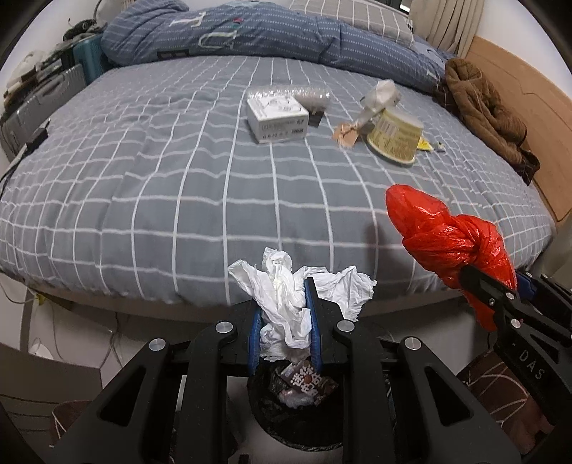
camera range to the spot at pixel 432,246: 0.130 metres.
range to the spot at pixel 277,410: 0.384 metres.
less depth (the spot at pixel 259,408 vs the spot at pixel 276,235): The spot at pixel 276,235.
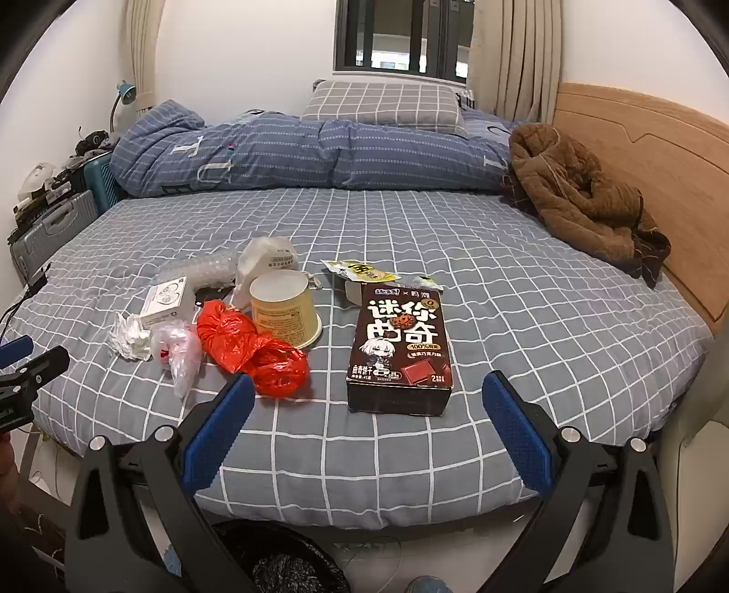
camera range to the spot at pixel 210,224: 0.609 metres.
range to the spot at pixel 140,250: 0.488 metres.
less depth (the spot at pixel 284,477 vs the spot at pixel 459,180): The spot at pixel 284,477.
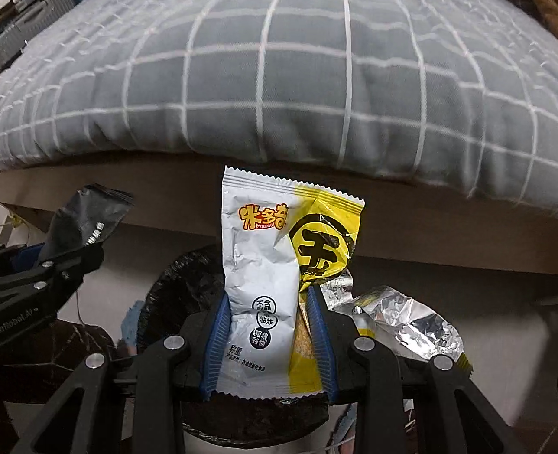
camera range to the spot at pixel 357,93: 0.131 metres.
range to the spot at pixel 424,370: 0.065 metres.
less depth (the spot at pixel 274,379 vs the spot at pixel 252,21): The spot at pixel 274,379.
